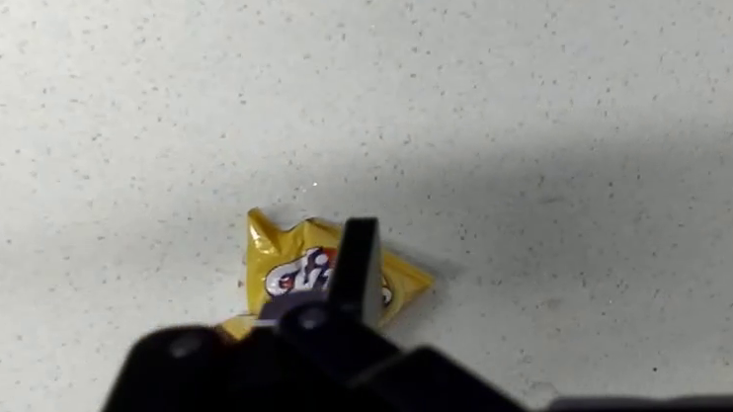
<question>What is the true 3D distance from point (x=141, y=184) to the packet at (x=284, y=262)? I need it in mm. Roughly is fine. Just the number.</question>
<answer>97</answer>
<question>Depth reading at the packet at (x=284, y=262)? I need it in mm. Roughly is fine. Just the number.</question>
<answer>432</answer>
<question>Quick one: depth of point (x=616, y=385)? I need it in mm. Roughly is fine. Just the number.</question>
<answer>490</answer>
<question>Determine the distance from point (x=209, y=138) to point (x=640, y=135). I need it in mm. Roughly is fine. Just the number.</question>
<answer>265</answer>
<question>Depth of point (x=640, y=135) from the viewer? I need it in mm. Roughly is fine. Just the number.</question>
<answer>440</answer>
<question>Can you tell how far point (x=200, y=35) is from the camera? I need it in mm. Roughly is fine. Just the number.</question>
<answer>418</answer>
<question>How far off is point (x=209, y=138) from whoever took this picture? I need it in mm. Roughly is fine. Just the number.</question>
<answer>435</answer>
<question>depth from camera for point (x=383, y=83)
I need it in mm. Roughly is fine. Just the number.</question>
<answer>428</answer>
